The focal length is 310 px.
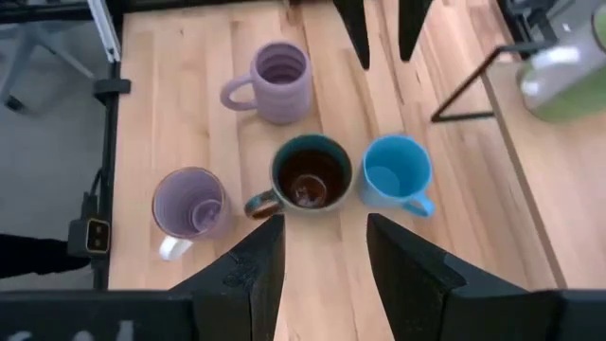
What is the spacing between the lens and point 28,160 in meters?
1.340

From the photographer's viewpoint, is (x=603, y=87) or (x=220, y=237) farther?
(x=220, y=237)

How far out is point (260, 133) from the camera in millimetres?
502

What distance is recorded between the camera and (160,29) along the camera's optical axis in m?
0.567

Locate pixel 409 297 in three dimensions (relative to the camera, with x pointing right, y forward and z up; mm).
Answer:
(27, 74, -31)

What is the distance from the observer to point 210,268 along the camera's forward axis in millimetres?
67

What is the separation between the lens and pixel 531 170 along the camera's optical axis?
1.095ft

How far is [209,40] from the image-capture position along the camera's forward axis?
22.09 inches

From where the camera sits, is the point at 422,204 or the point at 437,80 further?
the point at 437,80

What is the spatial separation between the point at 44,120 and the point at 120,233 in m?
1.368

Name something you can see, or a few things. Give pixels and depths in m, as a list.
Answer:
- dark mug (311, 175): 0.462 m

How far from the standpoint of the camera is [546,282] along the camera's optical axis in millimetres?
433

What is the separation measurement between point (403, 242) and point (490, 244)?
0.456m

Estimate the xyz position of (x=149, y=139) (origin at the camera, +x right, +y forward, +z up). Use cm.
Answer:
(-24.4, 49.5, 5.2)

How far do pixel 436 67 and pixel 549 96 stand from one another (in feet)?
0.847

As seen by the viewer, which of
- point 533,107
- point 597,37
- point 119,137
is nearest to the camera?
point 597,37

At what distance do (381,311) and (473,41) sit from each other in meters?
0.510

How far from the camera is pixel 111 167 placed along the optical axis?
480 millimetres
